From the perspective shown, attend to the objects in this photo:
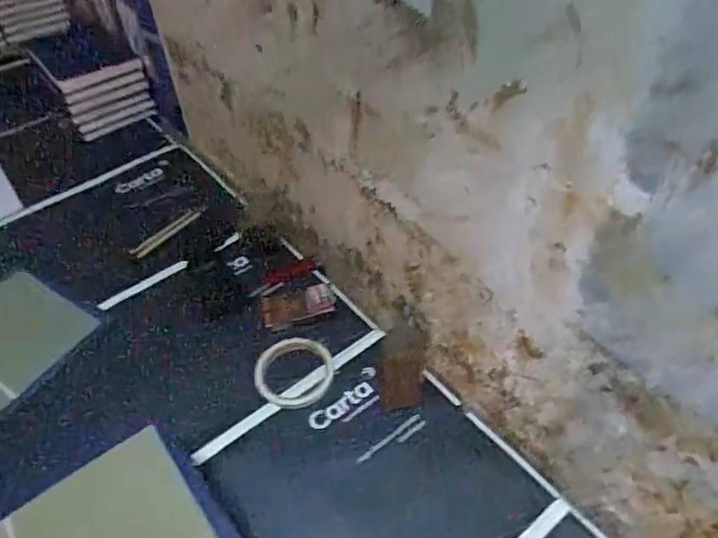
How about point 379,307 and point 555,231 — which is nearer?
point 555,231

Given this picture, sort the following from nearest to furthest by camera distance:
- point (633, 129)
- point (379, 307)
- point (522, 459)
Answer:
point (633, 129) < point (522, 459) < point (379, 307)

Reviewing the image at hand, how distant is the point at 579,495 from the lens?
56.3 cm

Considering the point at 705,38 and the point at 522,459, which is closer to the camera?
the point at 705,38

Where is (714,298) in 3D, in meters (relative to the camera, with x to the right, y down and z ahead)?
(0.220, 0.018, 0.349)

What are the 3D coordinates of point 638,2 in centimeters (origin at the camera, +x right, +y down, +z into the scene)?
(14.9, -14.2, 30.0)

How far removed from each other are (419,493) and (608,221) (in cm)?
35.9

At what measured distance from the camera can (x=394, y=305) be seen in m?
0.714

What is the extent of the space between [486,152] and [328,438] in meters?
0.371

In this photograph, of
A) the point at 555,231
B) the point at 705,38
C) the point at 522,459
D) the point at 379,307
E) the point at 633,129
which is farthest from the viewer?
the point at 379,307

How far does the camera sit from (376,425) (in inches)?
25.79

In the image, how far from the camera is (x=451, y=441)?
632 mm

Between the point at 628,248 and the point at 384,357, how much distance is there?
1.256 feet

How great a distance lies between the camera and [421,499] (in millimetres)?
593

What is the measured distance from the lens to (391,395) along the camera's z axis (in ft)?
2.224

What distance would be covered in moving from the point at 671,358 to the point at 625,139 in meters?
0.158

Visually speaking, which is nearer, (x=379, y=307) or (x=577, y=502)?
(x=577, y=502)

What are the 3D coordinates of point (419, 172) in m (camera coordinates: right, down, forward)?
(0.058, -0.093, 0.546)

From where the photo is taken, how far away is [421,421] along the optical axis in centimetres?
65.0

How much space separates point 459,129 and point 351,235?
31.0cm

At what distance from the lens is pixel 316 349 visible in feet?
2.364

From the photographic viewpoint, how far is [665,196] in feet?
1.121

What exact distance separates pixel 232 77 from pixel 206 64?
0.052 meters
